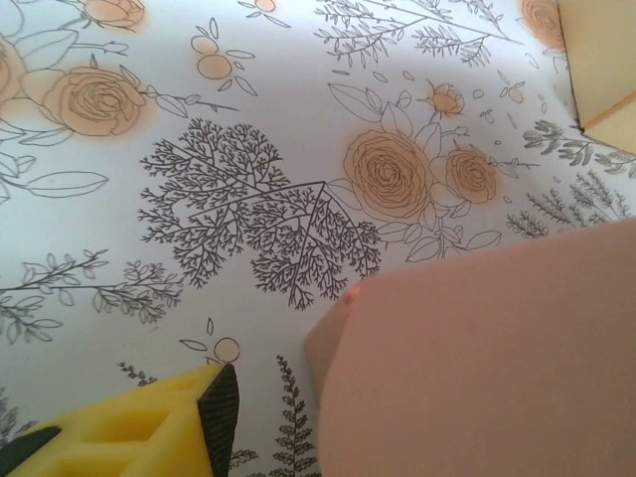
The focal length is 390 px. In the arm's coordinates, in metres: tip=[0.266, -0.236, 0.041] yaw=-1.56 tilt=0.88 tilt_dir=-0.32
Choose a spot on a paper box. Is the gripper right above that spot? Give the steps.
Paper box: at (597, 27)
Spot straight below the gripper: (296, 382)
Gap right in the image ≈ 0.161 m
Gap up in the image ≈ 0.180 m
Image right, in the arm's axes = (cos(yaw), sin(yaw)) = (cos(-1.56), sin(-1.56)) = (0.011, -1.000)
Image up, in the arm's axes = (-sin(yaw), cos(yaw)) = (1.000, 0.011)
Move = gap right × image right + gap up × image up = 0.161 × (0.011, -1.000) + 0.180 × (1.000, 0.011) = (0.182, -0.159) m
New position = tip + move = (0.266, -0.236) + (0.182, -0.159) = (0.448, -0.395) m
Distance to move = √(0.182² + (-0.159)²) = 0.242 m
Lined up (within 0.02 m)? 0.242 ≥ 0.02, so no
